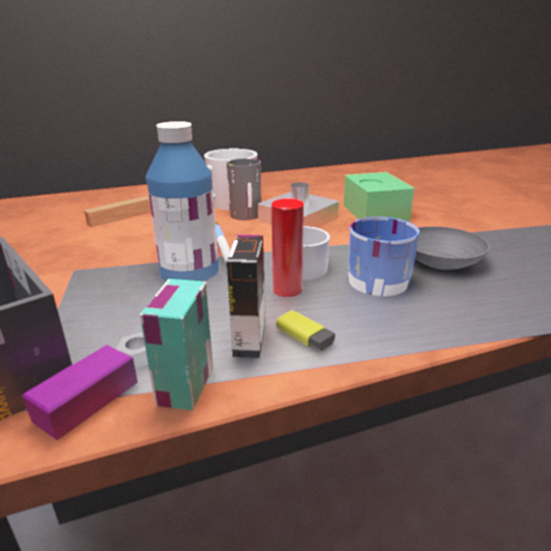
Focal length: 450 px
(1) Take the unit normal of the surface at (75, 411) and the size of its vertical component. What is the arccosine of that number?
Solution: Approx. 90 deg
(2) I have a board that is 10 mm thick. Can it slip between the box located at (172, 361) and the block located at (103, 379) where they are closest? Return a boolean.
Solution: True
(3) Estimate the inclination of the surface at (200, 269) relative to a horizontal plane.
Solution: Approx. 89 deg
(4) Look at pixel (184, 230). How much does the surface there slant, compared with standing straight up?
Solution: Approx. 0 deg
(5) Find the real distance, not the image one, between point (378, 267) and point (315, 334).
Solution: Approx. 100 mm
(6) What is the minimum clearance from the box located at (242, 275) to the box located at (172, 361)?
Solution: Approx. 18 mm
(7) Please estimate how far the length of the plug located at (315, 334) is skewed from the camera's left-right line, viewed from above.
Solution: Approx. 47 deg
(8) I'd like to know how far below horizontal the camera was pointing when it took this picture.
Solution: Approx. 27 deg
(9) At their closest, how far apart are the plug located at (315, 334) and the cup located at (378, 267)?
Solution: Approx. 80 mm
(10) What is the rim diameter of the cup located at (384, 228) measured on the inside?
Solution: Approx. 61 mm
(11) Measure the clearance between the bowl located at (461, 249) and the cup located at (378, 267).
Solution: Approx. 15 mm
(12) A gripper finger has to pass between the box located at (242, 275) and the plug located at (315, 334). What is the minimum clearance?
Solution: Approx. 9 mm
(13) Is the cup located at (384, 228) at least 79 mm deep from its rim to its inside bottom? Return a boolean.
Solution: False
